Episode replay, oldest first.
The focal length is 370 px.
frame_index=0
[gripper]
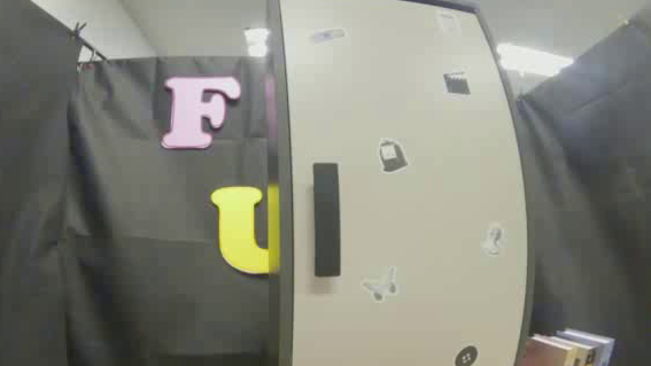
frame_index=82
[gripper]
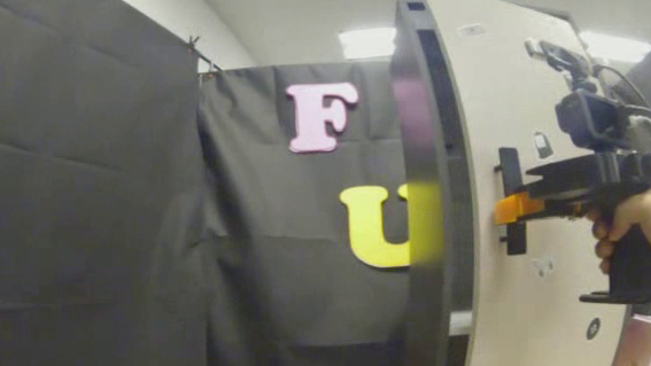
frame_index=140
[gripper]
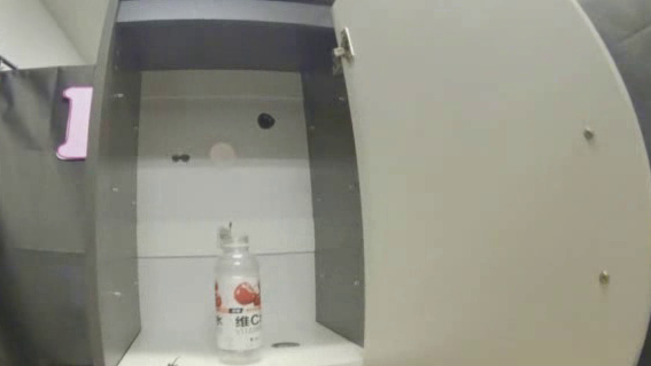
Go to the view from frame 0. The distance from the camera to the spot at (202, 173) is 50.2in.
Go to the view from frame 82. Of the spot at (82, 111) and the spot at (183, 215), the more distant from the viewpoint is the spot at (183, 215).
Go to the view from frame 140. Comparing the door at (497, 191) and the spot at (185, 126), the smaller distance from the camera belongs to the door at (497, 191).
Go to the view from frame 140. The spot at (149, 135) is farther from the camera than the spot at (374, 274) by 9.7in.
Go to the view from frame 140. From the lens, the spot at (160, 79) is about 29.5in away.
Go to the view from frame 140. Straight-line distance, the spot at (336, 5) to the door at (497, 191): 18.0in.
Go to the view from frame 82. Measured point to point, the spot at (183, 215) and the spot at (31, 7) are 35.6in apart.
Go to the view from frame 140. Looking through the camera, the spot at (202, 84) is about 30.8in away.
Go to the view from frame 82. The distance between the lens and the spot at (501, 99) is 20.5in.
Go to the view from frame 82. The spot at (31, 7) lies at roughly 23.9in from the camera.
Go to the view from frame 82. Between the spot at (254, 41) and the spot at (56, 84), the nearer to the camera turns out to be the spot at (56, 84).
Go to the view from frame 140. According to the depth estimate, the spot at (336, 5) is 22.2in from the camera.
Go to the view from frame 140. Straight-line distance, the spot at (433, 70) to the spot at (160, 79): 25.2in.
